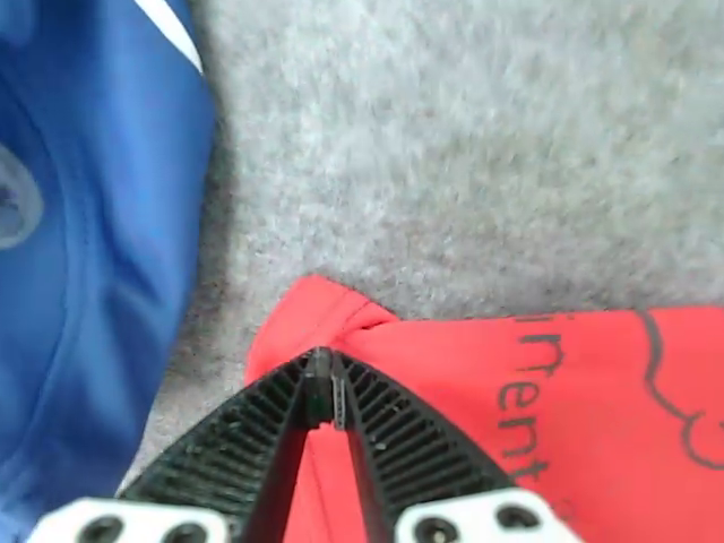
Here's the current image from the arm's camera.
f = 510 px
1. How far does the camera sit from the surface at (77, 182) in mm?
114 mm
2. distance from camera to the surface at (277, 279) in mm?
147 mm
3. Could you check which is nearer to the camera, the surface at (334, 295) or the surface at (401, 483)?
the surface at (401, 483)
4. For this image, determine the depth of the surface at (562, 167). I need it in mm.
135 mm
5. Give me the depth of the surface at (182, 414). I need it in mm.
163 mm
